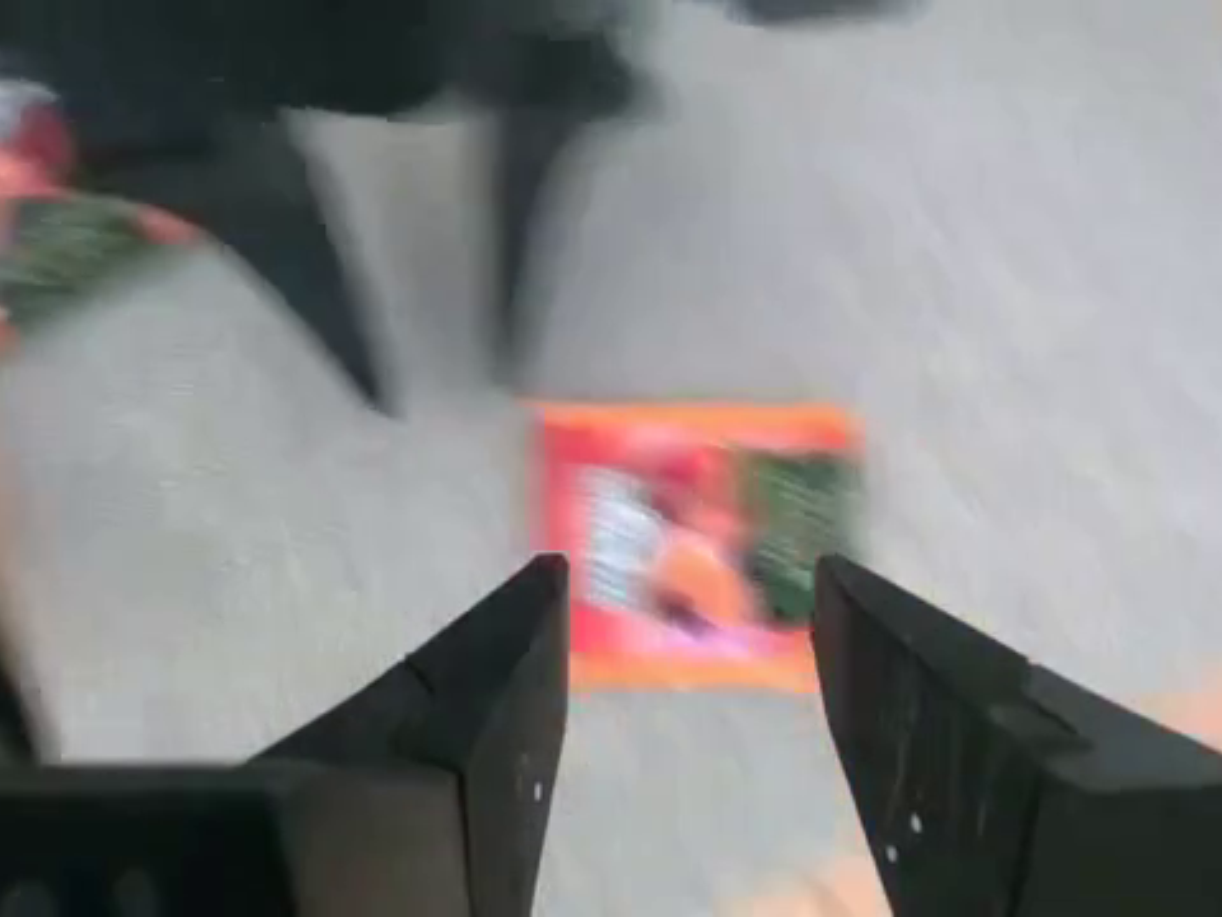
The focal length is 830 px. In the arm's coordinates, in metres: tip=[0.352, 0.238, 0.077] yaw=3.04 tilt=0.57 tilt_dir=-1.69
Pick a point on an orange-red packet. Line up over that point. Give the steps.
Orange-red packet: pixel (698, 541)
Spot straight below the gripper: (670, 618)
Offset right in the picture ≈ 0.006 m
Offset up in the picture ≈ 0.018 m
Picture right, in the arm's axes = (cos(yaw), sin(yaw)) = (cos(3.04), sin(3.04)) = (-0.995, 0.101)
Picture up, in the arm's axes = (-sin(yaw), cos(yaw)) = (-0.101, -0.995)
Move = offset right × picture right + offset up × picture up = 0.006 × (-0.995, 0.101) + 0.018 × (-0.101, -0.995) = (-0.008, -0.017) m
New position = tip + move = (0.352, 0.238) + (-0.008, -0.017) = (0.344, 0.221) m
Length of the move = √((-0.008)² + (-0.017)²) = 0.019 m
Already lined up (within 0.02 m)? 0.019 < 0.02, so yes
